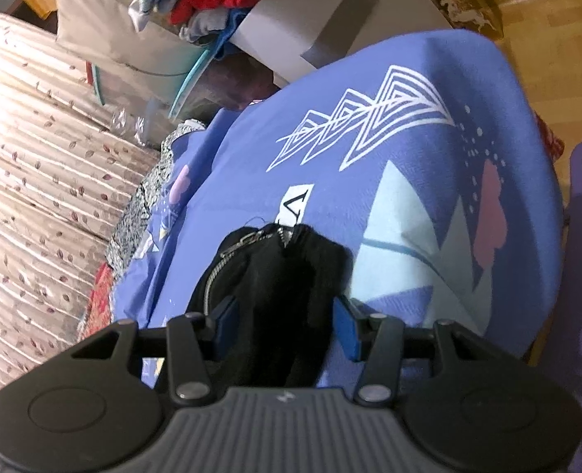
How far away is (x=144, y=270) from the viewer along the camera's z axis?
62.7 cm

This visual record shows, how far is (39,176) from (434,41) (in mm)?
1554

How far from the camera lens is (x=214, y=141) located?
56.8cm

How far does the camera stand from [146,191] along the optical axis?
32.01 inches

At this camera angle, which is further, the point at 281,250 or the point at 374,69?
the point at 374,69

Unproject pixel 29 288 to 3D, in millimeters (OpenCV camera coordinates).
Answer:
(-1248, 254, 1067)

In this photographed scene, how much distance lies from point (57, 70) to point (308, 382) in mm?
1698

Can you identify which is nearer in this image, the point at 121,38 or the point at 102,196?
the point at 121,38

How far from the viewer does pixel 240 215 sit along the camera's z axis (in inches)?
12.29

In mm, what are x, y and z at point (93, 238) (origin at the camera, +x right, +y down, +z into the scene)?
(-928, 11, 1246)

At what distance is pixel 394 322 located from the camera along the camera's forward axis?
8.9 centimetres

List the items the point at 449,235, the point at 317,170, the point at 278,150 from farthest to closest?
the point at 278,150, the point at 317,170, the point at 449,235

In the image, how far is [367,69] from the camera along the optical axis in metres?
0.239

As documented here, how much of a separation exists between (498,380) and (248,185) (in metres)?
0.307

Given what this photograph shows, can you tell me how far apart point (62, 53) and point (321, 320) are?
1730 millimetres

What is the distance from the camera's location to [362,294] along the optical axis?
14.9cm

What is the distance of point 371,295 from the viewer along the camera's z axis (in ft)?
0.472
